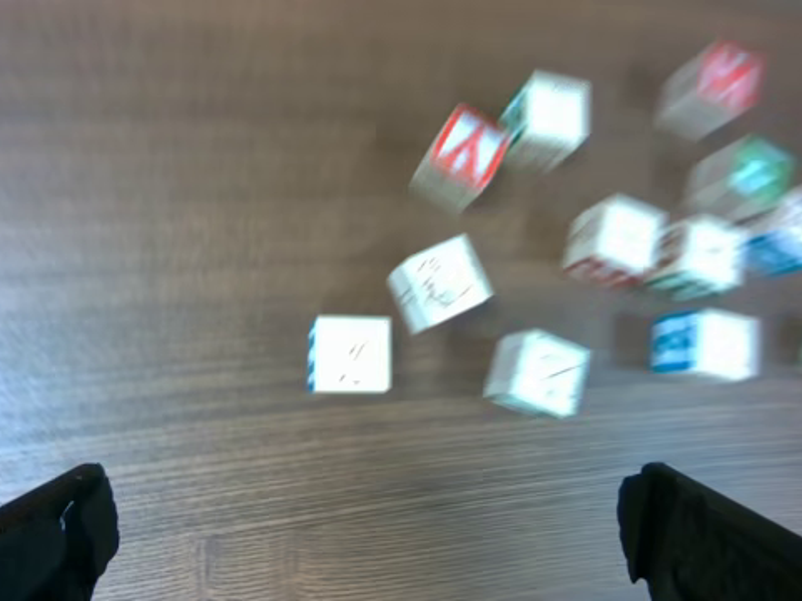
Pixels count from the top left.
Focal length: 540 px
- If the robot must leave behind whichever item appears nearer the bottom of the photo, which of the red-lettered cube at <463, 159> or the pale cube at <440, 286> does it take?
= the red-lettered cube
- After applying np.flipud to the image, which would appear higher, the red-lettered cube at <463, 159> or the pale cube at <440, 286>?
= the pale cube
